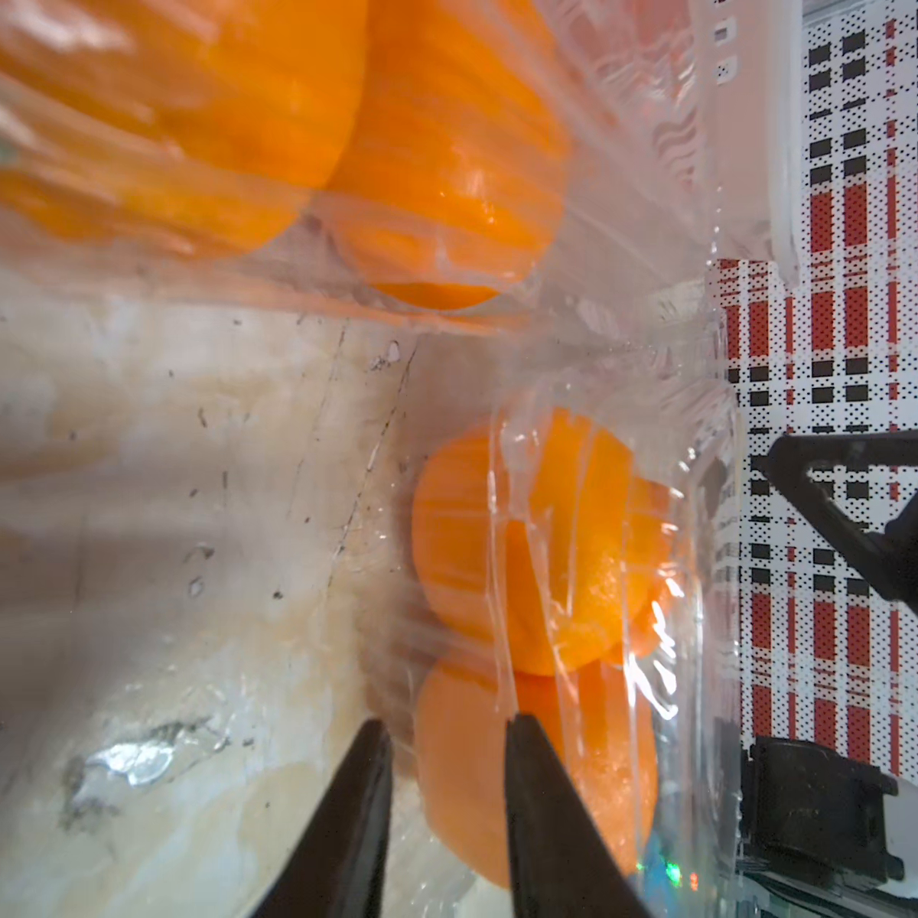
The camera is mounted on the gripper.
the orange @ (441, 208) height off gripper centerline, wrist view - 8.2 centimeters up
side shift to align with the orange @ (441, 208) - 0.1 centimeters left
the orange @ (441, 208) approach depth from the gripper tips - 6.3 centimeters
